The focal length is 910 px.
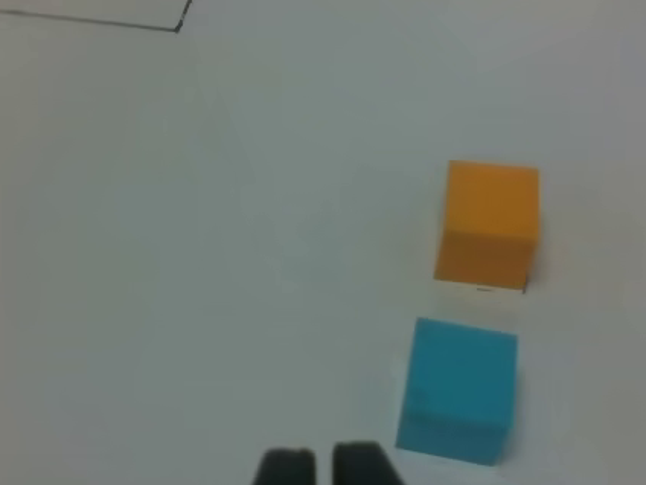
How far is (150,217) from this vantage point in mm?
442

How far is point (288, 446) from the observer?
375mm

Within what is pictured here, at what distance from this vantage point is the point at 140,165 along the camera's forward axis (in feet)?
1.513

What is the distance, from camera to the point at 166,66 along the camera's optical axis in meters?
0.505

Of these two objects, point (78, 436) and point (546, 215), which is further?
point (546, 215)

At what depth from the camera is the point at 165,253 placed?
1.408ft

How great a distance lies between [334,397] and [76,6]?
28.5 cm

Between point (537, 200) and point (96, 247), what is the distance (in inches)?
7.97

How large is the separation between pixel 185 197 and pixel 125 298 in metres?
0.064

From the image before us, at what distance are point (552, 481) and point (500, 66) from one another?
0.781 ft

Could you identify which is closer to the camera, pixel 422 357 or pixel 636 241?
pixel 422 357

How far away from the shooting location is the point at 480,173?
0.416m

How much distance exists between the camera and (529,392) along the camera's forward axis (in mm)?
394

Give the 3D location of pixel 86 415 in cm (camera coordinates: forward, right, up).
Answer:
(37.9, -9.9, -7.2)

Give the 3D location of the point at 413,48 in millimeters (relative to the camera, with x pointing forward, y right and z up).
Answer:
(519, 50, 108)

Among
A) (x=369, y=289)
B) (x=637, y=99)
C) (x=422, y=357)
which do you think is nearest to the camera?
(x=422, y=357)

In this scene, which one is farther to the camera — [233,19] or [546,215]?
[233,19]

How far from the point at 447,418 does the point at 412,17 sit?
269 millimetres

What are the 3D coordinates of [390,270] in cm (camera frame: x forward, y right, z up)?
(42.8, 3.2, -1.3)

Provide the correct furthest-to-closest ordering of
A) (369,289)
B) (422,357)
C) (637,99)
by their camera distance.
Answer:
(637,99) > (369,289) > (422,357)

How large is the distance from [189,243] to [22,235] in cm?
8.0

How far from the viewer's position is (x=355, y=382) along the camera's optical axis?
0.393m

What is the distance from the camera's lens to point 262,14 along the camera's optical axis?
533 millimetres
